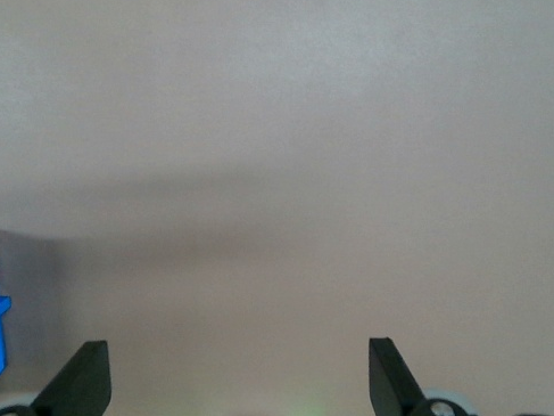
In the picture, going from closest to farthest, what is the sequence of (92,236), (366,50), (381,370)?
(381,370), (366,50), (92,236)

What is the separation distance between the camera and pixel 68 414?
120 mm

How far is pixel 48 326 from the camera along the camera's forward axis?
2.358 ft

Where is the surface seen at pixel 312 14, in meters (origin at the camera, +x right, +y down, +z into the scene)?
(0.050, -0.274, 0.608)

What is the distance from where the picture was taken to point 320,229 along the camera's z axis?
685 millimetres

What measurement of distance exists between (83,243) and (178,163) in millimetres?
199

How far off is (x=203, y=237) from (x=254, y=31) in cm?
31.6

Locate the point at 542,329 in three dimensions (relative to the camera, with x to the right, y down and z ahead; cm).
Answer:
(43.2, 19.8, 73.1)

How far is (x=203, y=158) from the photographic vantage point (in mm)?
656

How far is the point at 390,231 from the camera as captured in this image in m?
0.688

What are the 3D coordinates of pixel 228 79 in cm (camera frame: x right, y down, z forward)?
(-7.1, -18.7, 62.8)

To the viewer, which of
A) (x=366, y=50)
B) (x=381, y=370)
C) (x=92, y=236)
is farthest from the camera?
(x=92, y=236)

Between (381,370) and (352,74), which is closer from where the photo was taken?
(381,370)

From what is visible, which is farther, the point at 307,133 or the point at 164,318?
the point at 164,318

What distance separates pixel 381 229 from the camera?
68.7 cm

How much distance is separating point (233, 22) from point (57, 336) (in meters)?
0.572

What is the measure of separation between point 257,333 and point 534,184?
490 millimetres

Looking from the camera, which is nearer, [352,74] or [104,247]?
[352,74]

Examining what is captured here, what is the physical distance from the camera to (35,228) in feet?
2.227

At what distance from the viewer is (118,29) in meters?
0.609

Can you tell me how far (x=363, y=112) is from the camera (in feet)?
2.108

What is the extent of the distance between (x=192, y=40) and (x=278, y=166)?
0.220 meters

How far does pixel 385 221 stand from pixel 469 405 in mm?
358
